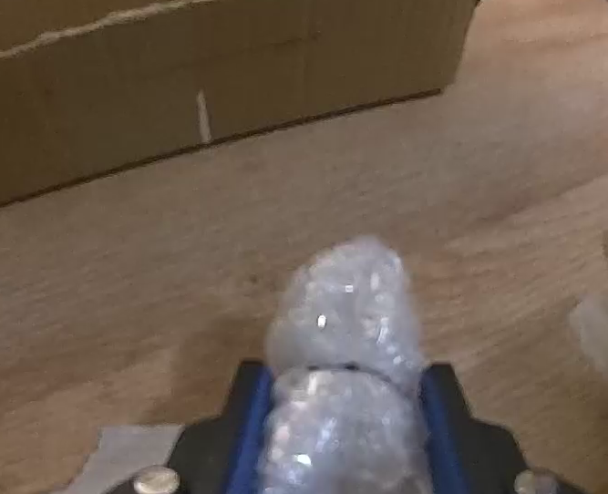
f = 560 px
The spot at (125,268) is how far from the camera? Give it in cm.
About 18 centimetres.

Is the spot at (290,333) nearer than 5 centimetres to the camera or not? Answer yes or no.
No

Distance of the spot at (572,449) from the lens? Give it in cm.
It's 14 centimetres away.

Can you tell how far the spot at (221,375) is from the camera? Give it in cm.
Close to 16 centimetres.

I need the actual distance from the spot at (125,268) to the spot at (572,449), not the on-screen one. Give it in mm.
152 millimetres or so.

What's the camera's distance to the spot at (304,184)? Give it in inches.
8 inches, roughly.

